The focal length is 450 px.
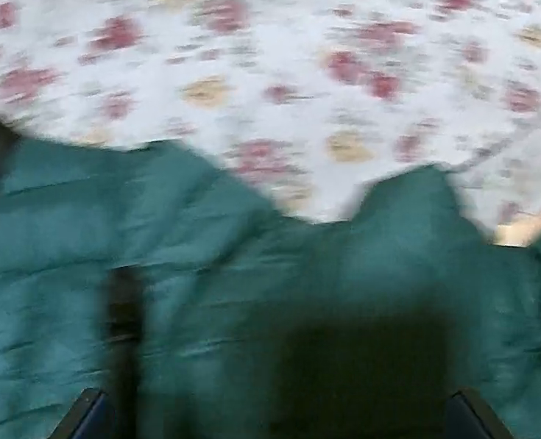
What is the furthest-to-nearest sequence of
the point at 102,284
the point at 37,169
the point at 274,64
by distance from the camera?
the point at 274,64 → the point at 37,169 → the point at 102,284

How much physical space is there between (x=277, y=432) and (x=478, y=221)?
235 mm

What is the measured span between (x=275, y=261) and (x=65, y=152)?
0.15 meters

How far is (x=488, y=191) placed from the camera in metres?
0.31

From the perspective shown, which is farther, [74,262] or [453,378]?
[74,262]

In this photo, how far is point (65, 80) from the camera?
28.9 cm

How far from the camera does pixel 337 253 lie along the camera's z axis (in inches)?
7.27

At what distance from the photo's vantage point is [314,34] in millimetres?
307

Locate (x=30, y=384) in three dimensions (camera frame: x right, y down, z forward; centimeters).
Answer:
(-11.5, 7.6, 18.3)

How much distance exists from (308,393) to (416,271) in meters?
0.06

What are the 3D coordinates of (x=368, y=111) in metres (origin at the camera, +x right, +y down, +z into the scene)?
(0.067, -0.076, 0.303)

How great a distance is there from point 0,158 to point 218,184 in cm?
14.5

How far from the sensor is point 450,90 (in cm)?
30.4

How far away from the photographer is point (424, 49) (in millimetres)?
308

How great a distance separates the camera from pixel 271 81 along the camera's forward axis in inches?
11.86

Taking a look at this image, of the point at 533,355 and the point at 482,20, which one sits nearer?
the point at 533,355

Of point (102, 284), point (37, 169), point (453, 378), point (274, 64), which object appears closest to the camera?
point (453, 378)

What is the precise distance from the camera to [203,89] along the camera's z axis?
0.30 metres

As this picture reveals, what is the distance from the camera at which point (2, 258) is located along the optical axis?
23.8cm

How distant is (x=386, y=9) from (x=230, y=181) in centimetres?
18.7

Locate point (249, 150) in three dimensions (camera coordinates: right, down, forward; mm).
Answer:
(-14, -46, 299)

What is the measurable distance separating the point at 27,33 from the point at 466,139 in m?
0.33

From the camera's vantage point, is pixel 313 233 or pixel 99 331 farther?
pixel 313 233
